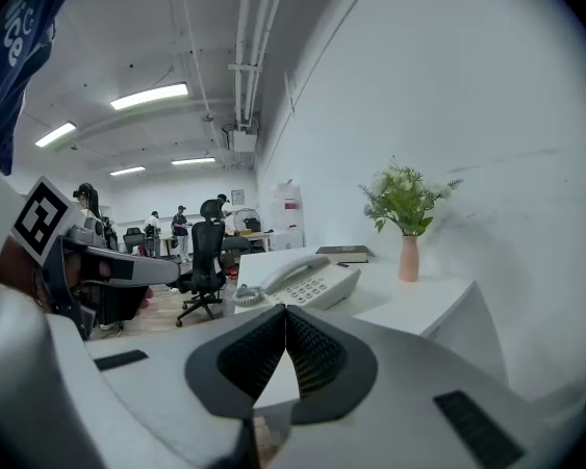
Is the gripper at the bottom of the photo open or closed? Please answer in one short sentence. The gripper is closed, or very nearly so.
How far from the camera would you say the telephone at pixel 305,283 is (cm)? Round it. Depth: 37 centimetres.
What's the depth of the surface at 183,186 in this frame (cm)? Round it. Estimated at 447 centimetres.
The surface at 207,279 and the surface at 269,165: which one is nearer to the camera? The surface at 207,279 is closer to the camera.
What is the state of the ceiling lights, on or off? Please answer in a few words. Switched on
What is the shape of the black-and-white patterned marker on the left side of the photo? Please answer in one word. Square
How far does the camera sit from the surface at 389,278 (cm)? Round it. Its depth is about 44 centimetres.
